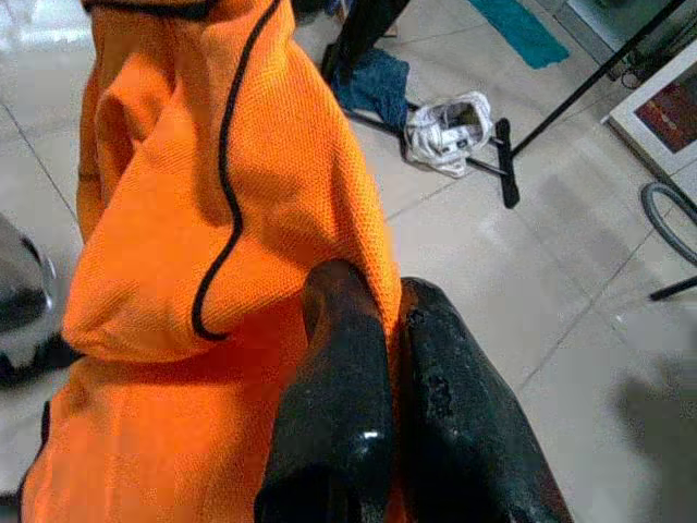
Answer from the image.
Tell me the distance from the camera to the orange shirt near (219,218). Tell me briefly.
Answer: Approximately 13.0 centimeters.
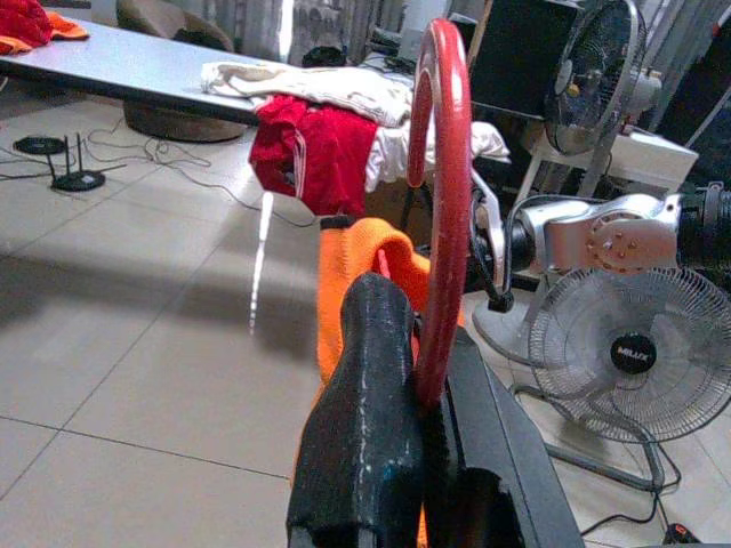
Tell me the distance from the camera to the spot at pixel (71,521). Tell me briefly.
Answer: Approximately 81.0 centimeters.
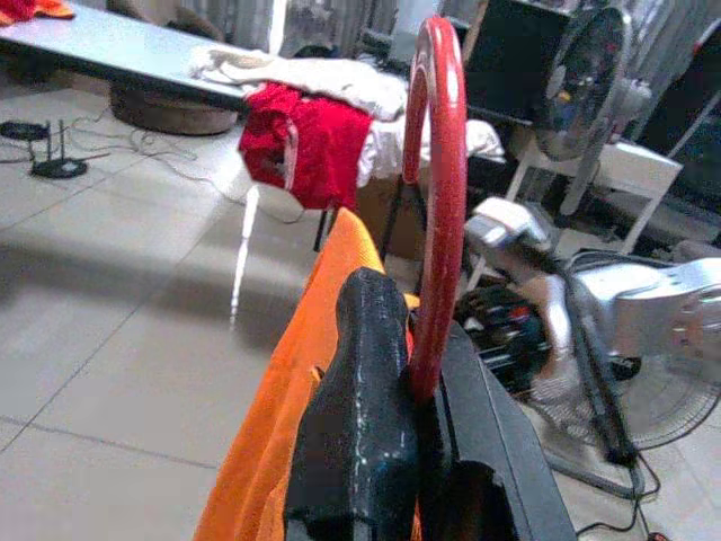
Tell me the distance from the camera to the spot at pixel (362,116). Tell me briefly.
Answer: Approximately 84.4 centimeters.
